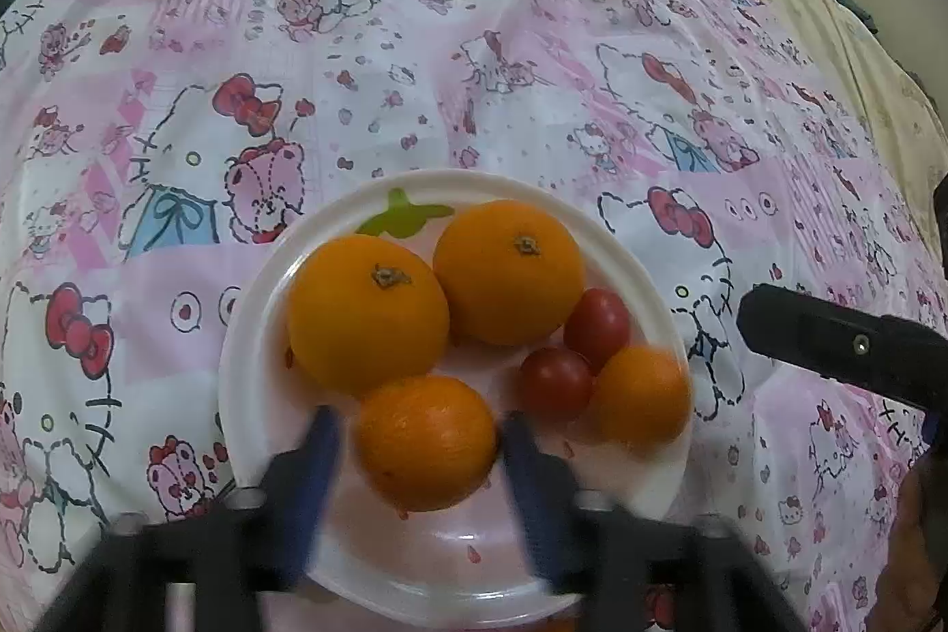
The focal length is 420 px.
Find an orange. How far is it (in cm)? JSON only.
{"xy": [508, 265], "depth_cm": 14.8}
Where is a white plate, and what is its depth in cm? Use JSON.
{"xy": [455, 566], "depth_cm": 13.7}
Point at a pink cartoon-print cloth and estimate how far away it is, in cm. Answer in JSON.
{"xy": [254, 50], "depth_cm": 23.6}
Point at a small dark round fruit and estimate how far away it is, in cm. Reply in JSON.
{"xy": [553, 375], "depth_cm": 15.7}
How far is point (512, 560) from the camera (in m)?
0.138
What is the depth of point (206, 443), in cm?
14.6
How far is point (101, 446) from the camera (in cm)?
13.4
